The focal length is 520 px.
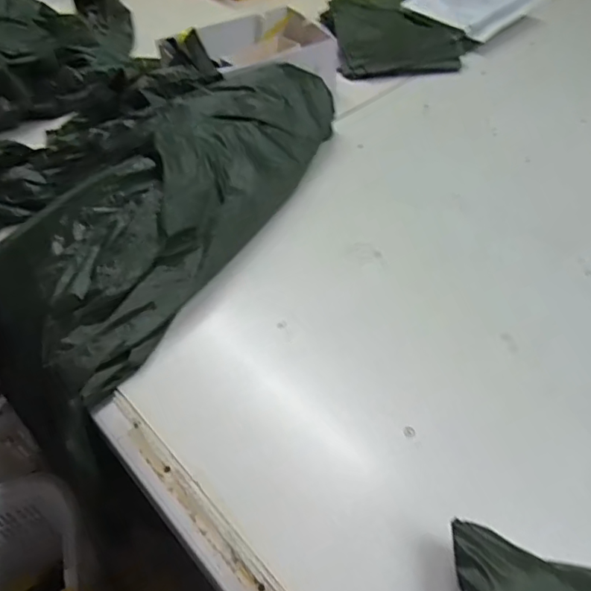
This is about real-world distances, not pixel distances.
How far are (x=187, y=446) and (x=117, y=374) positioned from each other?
147 mm

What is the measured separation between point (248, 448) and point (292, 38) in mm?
1056

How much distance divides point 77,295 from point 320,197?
0.47m

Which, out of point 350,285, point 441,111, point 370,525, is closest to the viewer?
point 370,525

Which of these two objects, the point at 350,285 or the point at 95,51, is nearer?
the point at 350,285

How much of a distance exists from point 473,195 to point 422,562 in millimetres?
659

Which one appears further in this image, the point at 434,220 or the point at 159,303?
the point at 434,220

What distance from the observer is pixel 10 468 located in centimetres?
131.3

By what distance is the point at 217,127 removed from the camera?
3.117ft

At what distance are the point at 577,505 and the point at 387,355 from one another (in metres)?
0.29

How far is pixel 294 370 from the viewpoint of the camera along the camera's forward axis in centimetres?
74.4

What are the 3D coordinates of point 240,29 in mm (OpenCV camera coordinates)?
(-141, -677, 1339)

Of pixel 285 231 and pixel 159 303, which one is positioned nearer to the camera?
pixel 159 303

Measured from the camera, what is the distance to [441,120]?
3.905ft

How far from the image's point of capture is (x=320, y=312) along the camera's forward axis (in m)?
0.79

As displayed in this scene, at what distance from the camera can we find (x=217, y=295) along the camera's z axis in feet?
2.69

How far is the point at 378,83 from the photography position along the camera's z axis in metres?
1.28

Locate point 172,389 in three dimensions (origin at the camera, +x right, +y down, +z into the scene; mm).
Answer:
(-171, 131, 717)

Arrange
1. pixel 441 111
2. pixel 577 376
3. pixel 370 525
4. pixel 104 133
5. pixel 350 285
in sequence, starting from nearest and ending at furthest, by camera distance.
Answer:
pixel 370 525, pixel 577 376, pixel 350 285, pixel 104 133, pixel 441 111

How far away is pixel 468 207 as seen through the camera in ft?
3.07

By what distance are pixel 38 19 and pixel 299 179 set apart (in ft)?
4.18

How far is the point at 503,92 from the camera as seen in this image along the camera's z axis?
1.21 m

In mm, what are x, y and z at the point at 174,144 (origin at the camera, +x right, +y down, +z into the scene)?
(-204, -253, 879)
